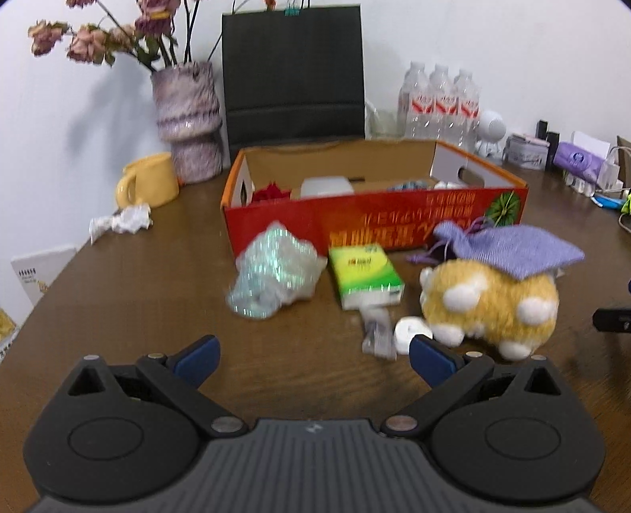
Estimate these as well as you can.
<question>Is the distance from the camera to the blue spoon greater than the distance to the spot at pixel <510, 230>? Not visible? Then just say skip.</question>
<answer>skip</answer>
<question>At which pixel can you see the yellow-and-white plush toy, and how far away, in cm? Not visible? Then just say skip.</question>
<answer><492, 308>, 16 cm</answer>
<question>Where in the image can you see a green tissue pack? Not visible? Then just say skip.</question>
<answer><365, 276></answer>
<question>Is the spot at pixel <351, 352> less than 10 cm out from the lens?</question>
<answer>Nope.</answer>
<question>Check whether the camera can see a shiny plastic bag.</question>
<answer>Yep.</answer>
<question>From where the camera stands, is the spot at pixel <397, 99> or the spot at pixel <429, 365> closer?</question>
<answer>The spot at pixel <429, 365>.</answer>
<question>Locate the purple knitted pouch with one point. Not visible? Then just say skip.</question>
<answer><512, 247></answer>
